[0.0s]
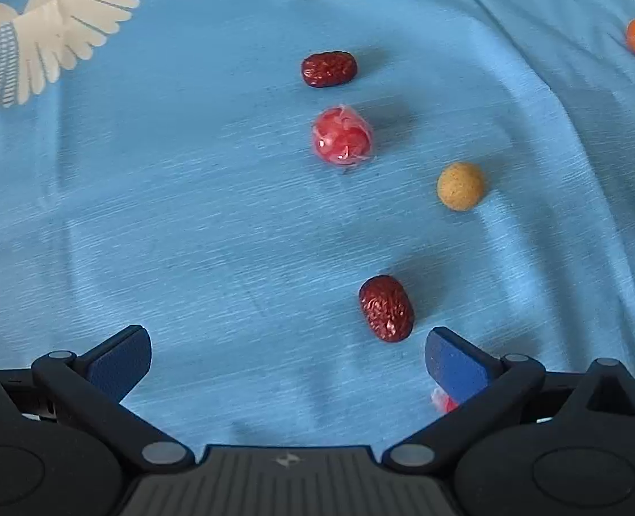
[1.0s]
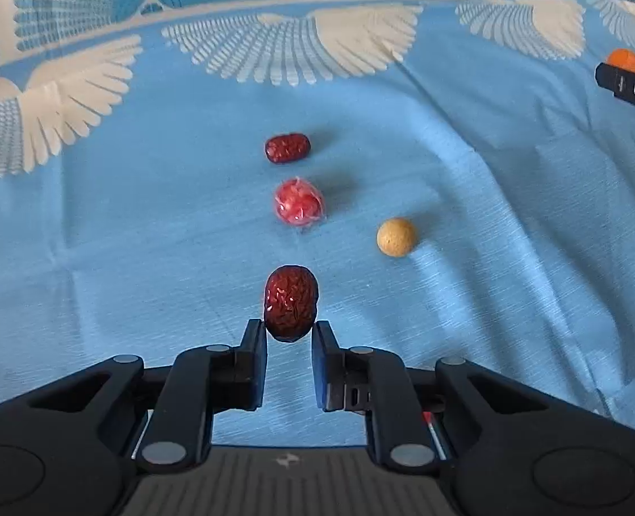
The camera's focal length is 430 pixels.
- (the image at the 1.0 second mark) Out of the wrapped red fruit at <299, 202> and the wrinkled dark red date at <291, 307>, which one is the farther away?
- The wrapped red fruit
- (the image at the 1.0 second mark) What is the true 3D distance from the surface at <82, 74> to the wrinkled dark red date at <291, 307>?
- 0.338 m
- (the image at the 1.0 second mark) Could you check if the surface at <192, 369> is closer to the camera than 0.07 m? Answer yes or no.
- No
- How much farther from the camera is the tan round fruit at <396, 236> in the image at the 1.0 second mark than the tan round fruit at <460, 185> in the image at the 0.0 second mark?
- 0.061 m
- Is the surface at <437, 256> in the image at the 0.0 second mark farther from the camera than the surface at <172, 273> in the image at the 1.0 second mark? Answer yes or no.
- No
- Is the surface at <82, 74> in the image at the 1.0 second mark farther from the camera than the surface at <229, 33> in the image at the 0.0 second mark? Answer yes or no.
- Yes
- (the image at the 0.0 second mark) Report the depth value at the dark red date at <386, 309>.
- 0.186 m
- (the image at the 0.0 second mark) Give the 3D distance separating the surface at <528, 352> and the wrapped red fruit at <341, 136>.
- 0.145 m
